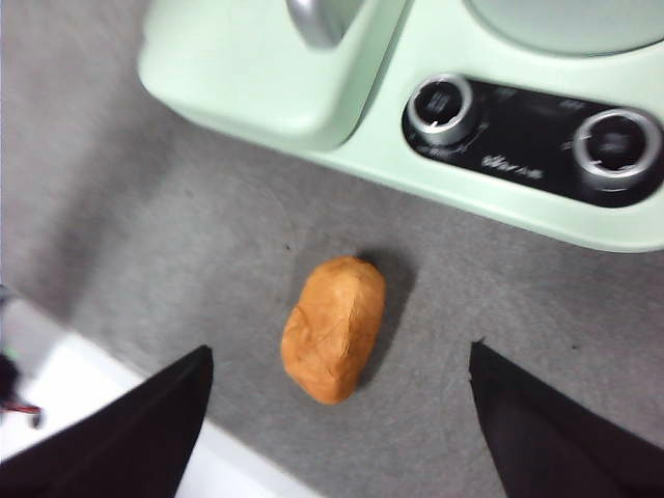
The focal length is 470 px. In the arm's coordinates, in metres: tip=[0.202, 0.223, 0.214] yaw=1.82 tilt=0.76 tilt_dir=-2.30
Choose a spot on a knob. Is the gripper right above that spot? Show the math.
Knob: at (441, 109)
Spot straight below the gripper: (482, 362)
Error right in the picture ≈ 0.002 m
Error up in the picture ≈ 0.127 m
Picture right, in the arm's axes = (cos(yaw), sin(yaw)) = (cos(1.82), sin(1.82)) = (-0.247, 0.969)
Picture up, in the arm's axes = (-sin(yaw), cos(yaw)) = (-0.969, -0.247)
Move = error right × picture right + error up × picture up = 0.002 × (-0.247, 0.969) + 0.127 × (-0.969, -0.247) = (-0.124, -0.029) m
Goal = tip + move = (0.202, 0.223) + (-0.124, -0.029) = (0.078, 0.194) m
Distance to move = √((-0.124)² + (-0.029)²) = 0.127 m
Lined up (within 0.02 m)? 0.127 ≥ 0.02, so no
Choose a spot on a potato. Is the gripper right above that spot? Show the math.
Potato: at (330, 331)
Spot straight below the gripper: (482, 362)
Error right in the picture ≈ -0.075 m
Error up in the picture ≈ 0.016 m
Picture right, in the arm's axes = (cos(yaw), sin(yaw)) = (cos(1.82), sin(1.82)) = (-0.247, 0.969)
Picture up, in the arm's axes = (-sin(yaw), cos(yaw)) = (-0.969, -0.247)
Move = error right × picture right + error up × picture up = -0.075 × (-0.247, 0.969) + 0.016 × (-0.969, -0.247) = (0.003, -0.077) m
Goal = tip + move = (0.202, 0.223) + (0.003, -0.077) = (0.205, 0.146) m
Distance to move = √(0.003² + (-0.077)²) = 0.077 m
Lined up (within 0.02 m)? 0.077 ≥ 0.02, so no
